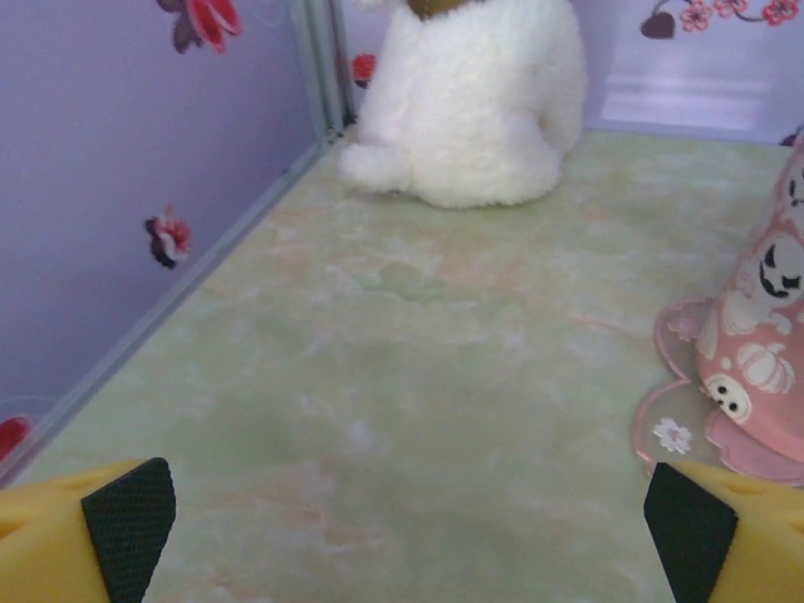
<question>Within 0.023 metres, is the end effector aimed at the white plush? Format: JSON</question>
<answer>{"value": false}</answer>
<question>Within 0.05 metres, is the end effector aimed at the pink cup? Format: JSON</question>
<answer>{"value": false}</answer>
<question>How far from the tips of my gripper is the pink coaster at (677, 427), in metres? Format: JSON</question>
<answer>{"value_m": 0.153}</answer>
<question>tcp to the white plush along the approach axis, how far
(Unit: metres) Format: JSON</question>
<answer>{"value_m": 0.224}</answer>
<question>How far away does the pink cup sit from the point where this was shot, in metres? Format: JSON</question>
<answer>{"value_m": 0.161}</answer>
